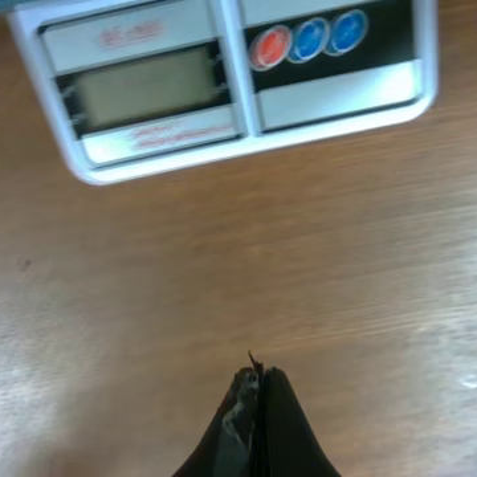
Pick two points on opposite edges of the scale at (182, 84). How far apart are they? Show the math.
Physical span ~ 15.8 cm
Edge pixels: (37, 92), (436, 92)
Apparent span = 436 - 37 = 399 px
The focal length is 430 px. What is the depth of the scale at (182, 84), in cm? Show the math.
Depth = focal length * physical span / apparent span = 430 * 15.8 / 399 = 17.0 cm
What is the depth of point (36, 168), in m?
0.19
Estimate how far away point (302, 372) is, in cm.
23.4
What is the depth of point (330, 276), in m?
0.22
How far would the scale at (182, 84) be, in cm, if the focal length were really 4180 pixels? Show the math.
Depth = focal length * physical span / apparent span = 4180 * 15.8 / 399 = 165.5 cm
